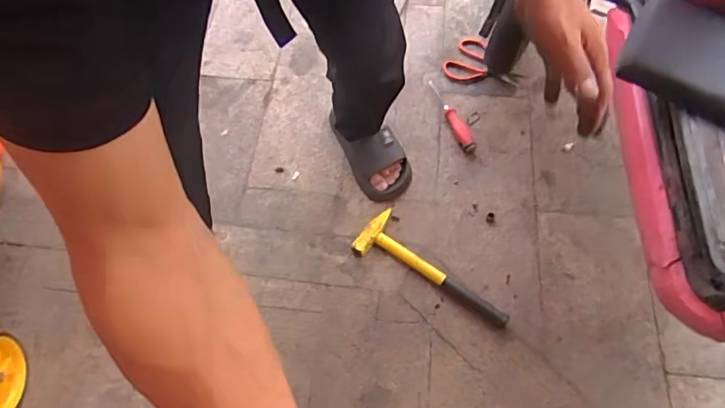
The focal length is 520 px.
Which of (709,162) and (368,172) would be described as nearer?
(709,162)

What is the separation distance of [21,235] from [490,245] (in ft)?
2.977

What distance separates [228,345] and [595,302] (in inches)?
31.97

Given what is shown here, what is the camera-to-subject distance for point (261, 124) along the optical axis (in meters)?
1.156

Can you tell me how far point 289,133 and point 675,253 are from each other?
76.6 cm

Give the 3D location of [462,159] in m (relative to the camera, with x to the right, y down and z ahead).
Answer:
(0.209, -0.093, 1.094)

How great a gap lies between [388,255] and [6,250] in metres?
0.730

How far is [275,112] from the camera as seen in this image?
1.174 metres

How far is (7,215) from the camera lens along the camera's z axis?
1023 millimetres

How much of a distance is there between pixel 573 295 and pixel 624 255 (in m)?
0.131

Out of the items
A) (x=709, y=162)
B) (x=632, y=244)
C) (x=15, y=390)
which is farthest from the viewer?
(x=632, y=244)

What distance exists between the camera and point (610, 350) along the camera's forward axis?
35.87 inches

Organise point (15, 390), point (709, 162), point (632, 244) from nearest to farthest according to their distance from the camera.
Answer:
point (709, 162) < point (15, 390) < point (632, 244)

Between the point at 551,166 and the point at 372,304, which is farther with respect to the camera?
the point at 551,166

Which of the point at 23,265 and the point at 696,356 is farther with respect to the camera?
the point at 23,265

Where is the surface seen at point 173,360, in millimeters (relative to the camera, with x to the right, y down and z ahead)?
(-111, 92, 307)

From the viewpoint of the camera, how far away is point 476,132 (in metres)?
1.109

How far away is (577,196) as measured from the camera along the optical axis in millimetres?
1054

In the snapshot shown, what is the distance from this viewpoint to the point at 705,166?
667 mm

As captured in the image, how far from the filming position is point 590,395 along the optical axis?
878 millimetres

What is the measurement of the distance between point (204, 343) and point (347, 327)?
2.089 ft

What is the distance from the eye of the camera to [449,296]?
949 millimetres

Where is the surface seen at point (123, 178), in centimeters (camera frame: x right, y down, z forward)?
(-12.1, -1.3, 26.4)
